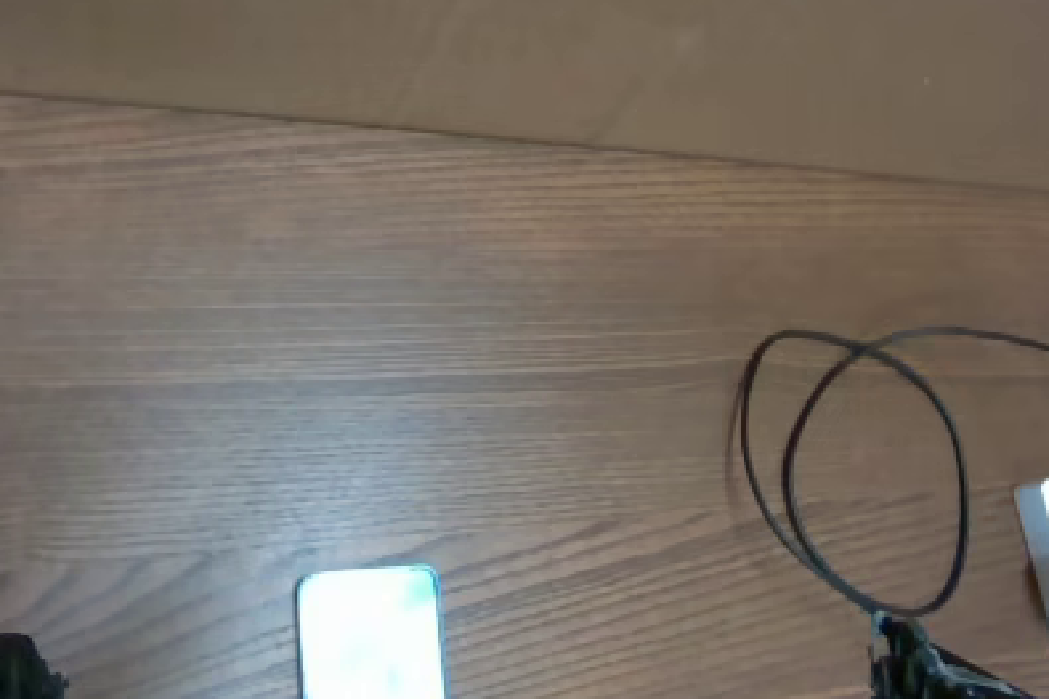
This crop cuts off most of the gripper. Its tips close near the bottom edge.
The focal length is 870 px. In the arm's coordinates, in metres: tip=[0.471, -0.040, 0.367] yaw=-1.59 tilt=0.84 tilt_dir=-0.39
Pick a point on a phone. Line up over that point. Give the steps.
Phone: pixel (370, 609)
Going straight down, the gripper lands at: (181, 653)
Gap right in the picture: about 0.094 m
Gap up in the picture: about 0.024 m
Picture right, in the arm's axes = (cos(yaw), sin(yaw)) = (cos(-1.59), sin(-1.59)) = (-0.019, -1.000)
Picture up, in the arm's axes = (-sin(yaw), cos(yaw)) = (1.000, -0.019)
Move = gap right * picture right + gap up * picture up = 0.094 * (-0.019, -1.000) + 0.024 * (1.000, -0.019) = (0.022, -0.094) m
New position = tip + move = (0.471, -0.040) + (0.022, -0.094) = (0.493, -0.134) m
Distance to move = sqrt(0.022^2 + (-0.094)^2) = 0.097 m
Already lined up (within 0.02 m)? 0.097 >= 0.02, so no
